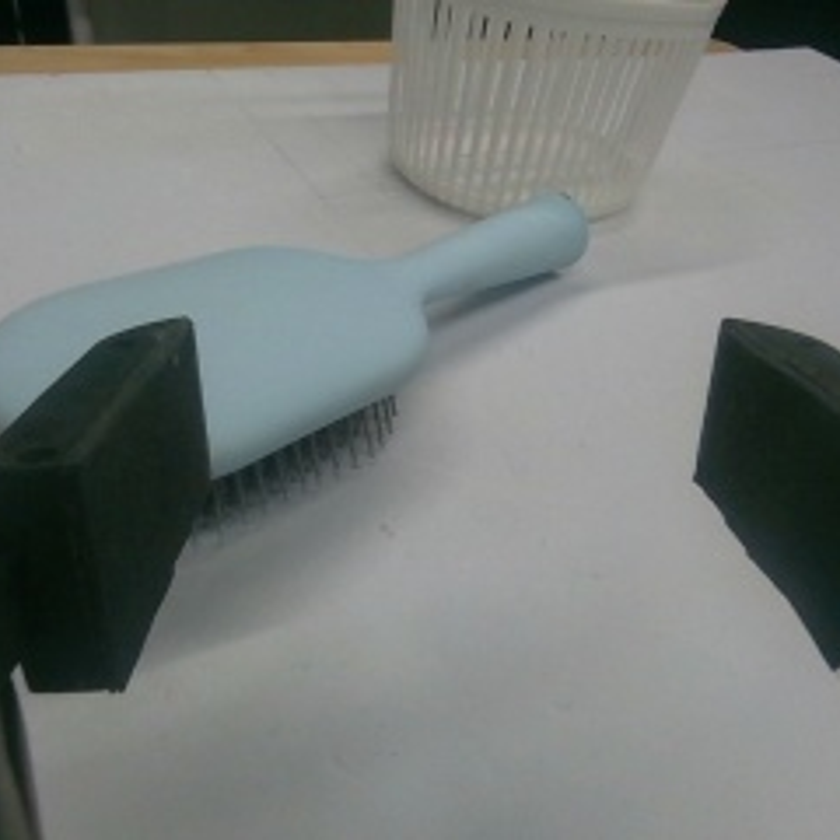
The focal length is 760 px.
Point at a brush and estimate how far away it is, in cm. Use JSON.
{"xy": [306, 316], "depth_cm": 19.7}
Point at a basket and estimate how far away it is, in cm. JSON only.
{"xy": [537, 82], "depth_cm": 28.9}
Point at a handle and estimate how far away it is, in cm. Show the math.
Position in the image: (526, 239)
Opposite edges: (482, 223), (505, 282)
Apparent size = sqrt((505 - 482)^2 + (282 - 223)^2) = 63 px
Physical size: about 2.2 cm
Depth = focal length * physical size / apparent size = 760 * 2.2 / 63 = 26.5 cm
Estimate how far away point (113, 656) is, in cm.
7.7
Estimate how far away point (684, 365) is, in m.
0.278
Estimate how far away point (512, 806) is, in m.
0.154
